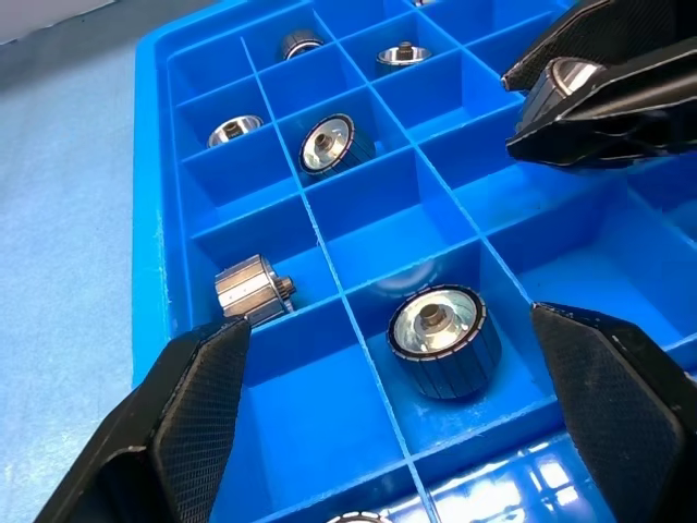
From where this photo was taken, how far away is the blue tray in centimetres? A rough figure will do. Answer: 16 cm.
Does the metal roller located at (441, 335) measure less than 8 cm from side to side? Answer: Yes.
